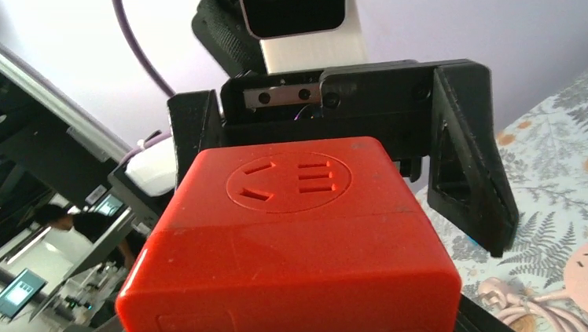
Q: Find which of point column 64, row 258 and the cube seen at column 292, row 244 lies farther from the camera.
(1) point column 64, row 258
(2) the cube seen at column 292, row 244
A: 1
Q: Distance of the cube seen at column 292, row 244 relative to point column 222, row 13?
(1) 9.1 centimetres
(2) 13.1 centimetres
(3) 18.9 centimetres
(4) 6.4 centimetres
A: 3
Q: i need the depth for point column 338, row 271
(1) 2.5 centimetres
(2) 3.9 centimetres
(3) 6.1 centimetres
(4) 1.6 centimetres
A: 3
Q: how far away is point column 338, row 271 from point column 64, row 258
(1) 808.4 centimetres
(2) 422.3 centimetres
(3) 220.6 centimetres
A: 2
